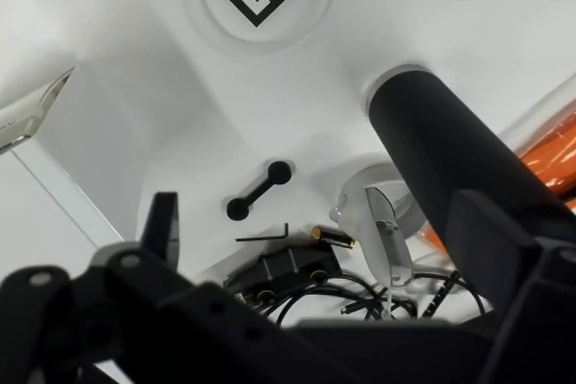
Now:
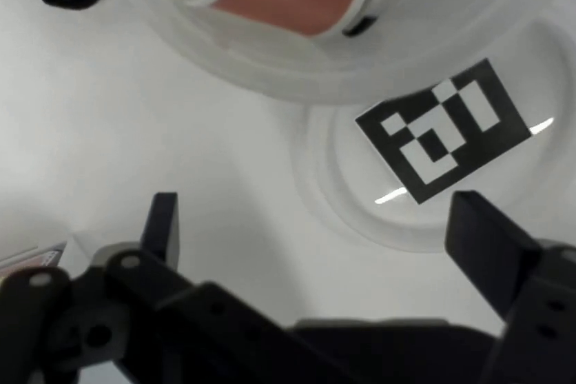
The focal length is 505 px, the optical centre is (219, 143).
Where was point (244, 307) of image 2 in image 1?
on the gripper
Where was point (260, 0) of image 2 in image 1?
out of view
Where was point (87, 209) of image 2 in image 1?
[85, 47]
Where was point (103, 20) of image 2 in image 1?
out of view
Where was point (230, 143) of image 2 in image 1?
[151, 1]
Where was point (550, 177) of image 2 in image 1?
[320, 4]
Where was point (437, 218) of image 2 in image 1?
[267, 35]
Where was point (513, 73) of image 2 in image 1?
out of view
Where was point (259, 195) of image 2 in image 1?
[172, 30]
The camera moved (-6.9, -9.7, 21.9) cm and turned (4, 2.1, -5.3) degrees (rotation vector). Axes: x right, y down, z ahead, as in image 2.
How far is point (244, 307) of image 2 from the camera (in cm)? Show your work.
Same point in image 1: it moves with the camera, so can't triangulate
Depth by eye: about 9.2 cm
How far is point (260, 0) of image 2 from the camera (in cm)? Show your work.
Same point in image 1: out of view, so can't triangulate
Depth by eye: about 11.4 cm
